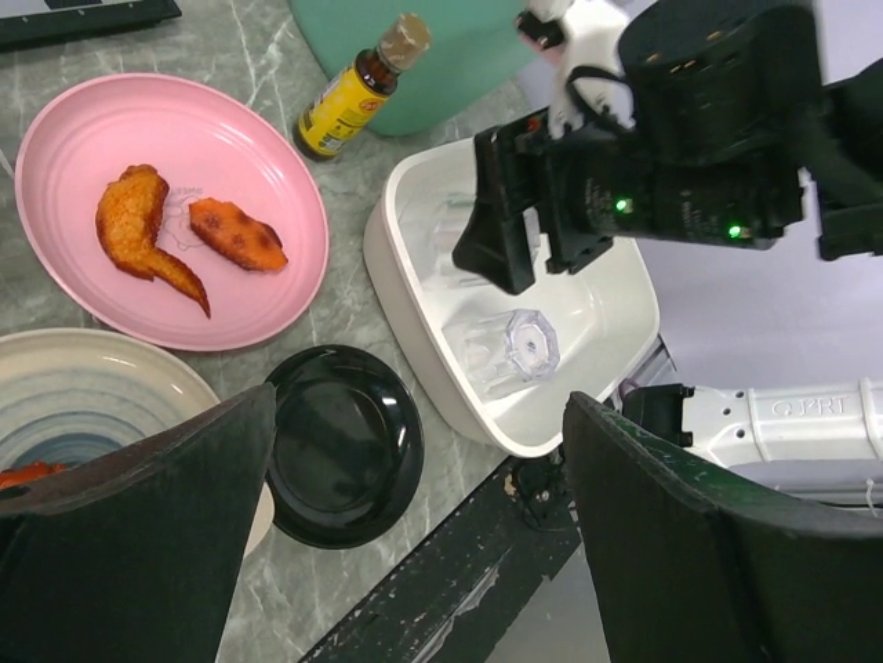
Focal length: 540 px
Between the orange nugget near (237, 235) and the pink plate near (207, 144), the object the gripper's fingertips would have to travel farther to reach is the pink plate.
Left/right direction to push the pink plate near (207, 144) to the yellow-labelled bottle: right.
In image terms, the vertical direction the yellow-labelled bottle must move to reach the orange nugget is down.
